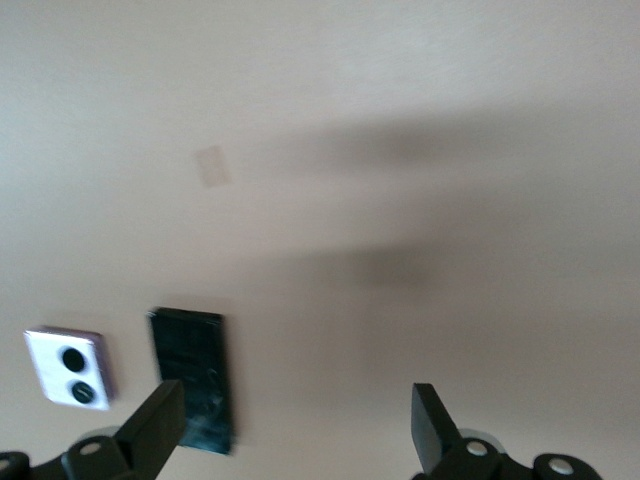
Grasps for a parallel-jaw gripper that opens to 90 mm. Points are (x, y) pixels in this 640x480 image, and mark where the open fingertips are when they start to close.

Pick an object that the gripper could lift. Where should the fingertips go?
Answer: [[156, 377], [240, 389]]

